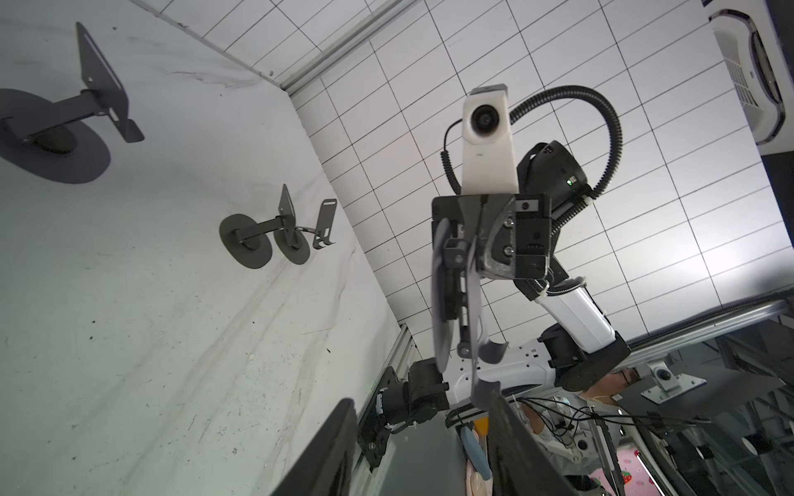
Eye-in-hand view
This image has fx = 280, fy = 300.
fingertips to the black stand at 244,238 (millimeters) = 402
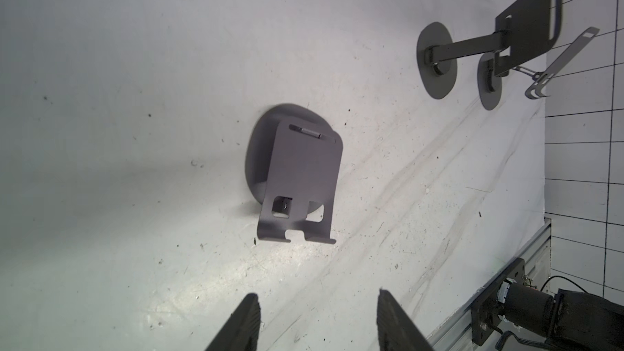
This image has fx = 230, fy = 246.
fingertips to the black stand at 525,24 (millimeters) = 281
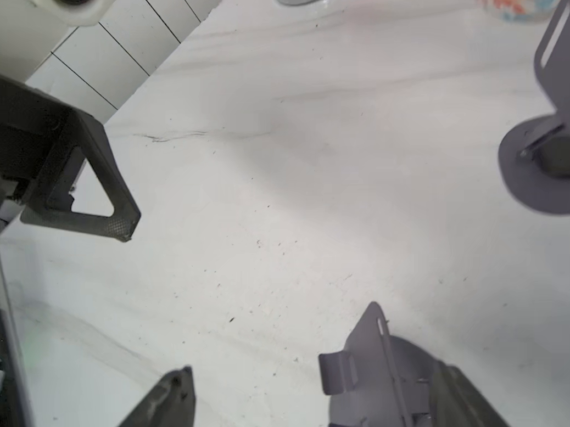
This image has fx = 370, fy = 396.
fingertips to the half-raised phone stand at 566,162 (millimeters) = 271
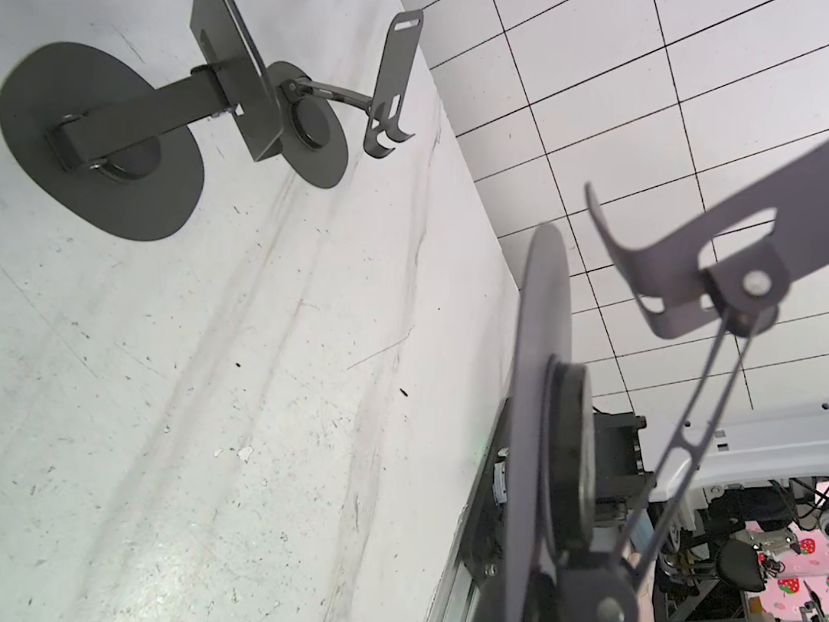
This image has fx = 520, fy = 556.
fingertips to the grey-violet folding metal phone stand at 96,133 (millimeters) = 236
